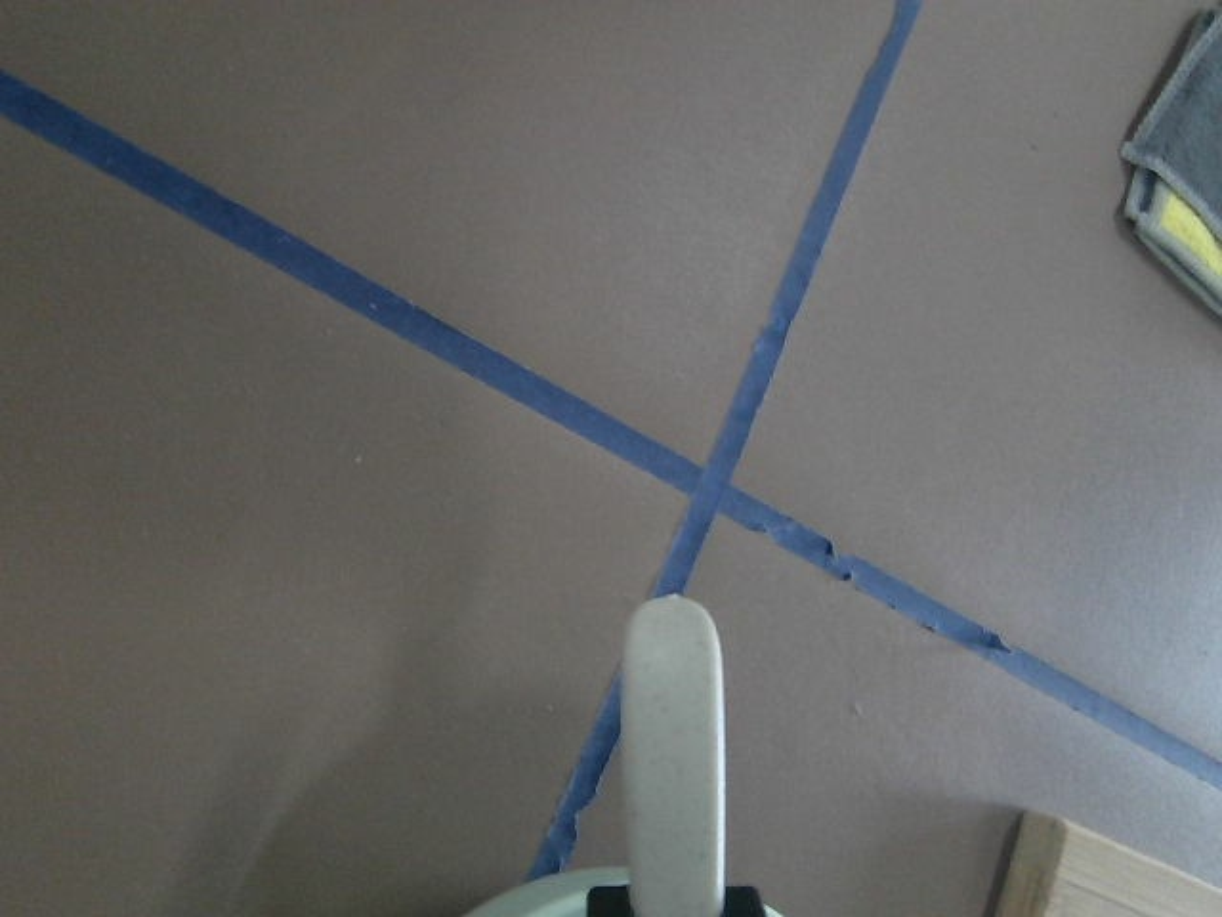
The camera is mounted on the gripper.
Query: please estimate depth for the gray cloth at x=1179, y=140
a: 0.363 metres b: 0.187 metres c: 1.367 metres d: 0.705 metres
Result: a
